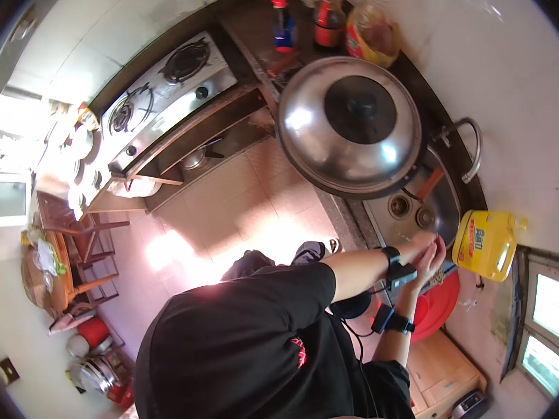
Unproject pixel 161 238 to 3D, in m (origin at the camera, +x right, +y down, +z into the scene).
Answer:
(-0.981, 0.234, 1.591)

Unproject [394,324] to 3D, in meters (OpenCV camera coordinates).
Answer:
(0.266, 0.267, 0.394)

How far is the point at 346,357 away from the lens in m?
0.279

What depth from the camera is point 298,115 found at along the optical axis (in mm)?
524

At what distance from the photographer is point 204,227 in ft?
4.973

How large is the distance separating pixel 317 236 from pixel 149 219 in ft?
4.410

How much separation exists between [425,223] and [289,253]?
890 mm

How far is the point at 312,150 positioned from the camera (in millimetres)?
570

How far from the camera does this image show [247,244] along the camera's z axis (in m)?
1.492

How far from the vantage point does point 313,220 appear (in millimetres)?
1422

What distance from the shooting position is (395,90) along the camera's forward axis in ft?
1.409

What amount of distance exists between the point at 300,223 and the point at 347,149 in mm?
899

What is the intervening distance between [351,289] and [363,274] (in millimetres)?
36

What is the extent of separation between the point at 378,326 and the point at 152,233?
1.773 metres

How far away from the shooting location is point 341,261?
0.362m

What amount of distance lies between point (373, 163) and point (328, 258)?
0.326 metres

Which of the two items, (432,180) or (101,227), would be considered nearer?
(432,180)

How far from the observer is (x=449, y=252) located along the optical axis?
580 mm

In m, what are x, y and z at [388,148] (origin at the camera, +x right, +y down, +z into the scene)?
(0.305, -0.172, 0.530)
